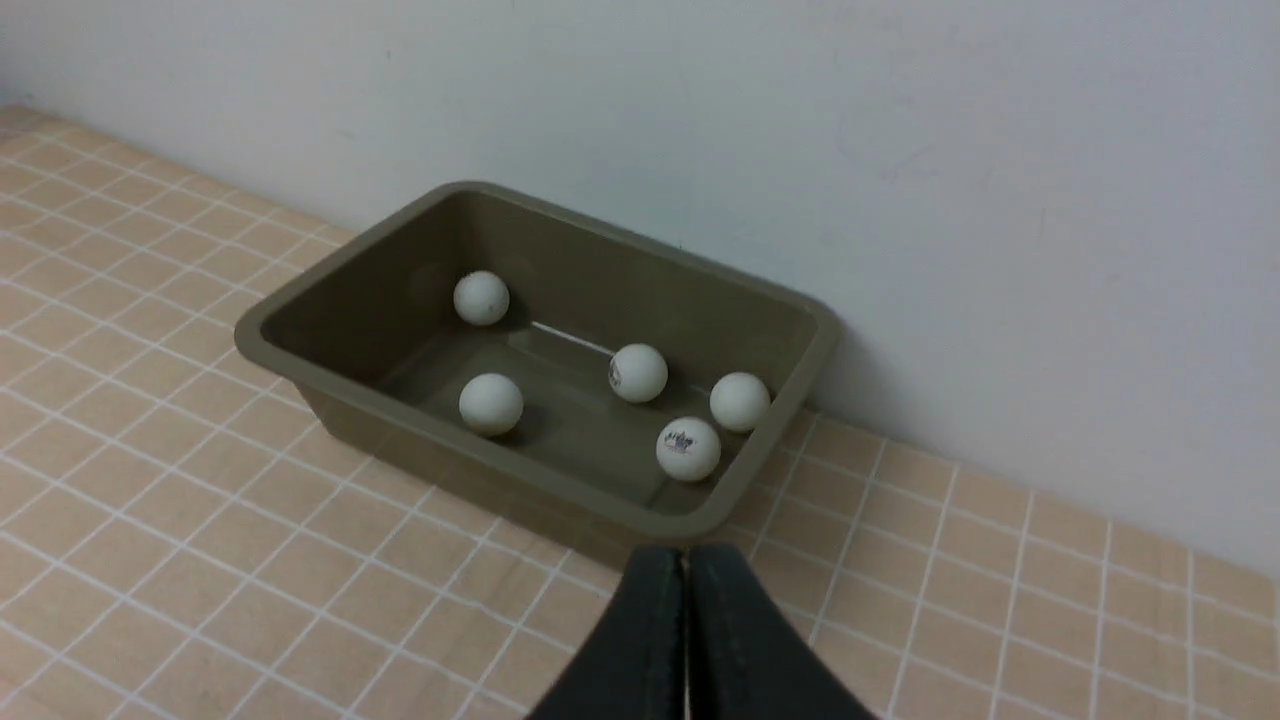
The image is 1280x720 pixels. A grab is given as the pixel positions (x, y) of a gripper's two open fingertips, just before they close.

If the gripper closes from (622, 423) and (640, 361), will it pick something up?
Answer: No

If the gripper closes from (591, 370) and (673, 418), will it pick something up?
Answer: Yes

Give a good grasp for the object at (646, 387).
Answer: [[597, 385], [675, 398]]

